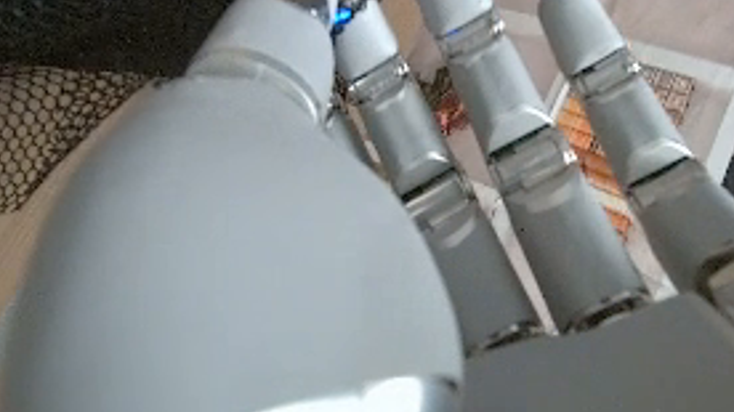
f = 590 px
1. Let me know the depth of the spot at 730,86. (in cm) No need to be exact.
55
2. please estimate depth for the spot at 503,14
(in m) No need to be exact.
0.65
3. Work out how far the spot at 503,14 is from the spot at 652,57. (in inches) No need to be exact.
6
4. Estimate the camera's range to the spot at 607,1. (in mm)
614
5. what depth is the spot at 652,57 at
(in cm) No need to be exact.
58
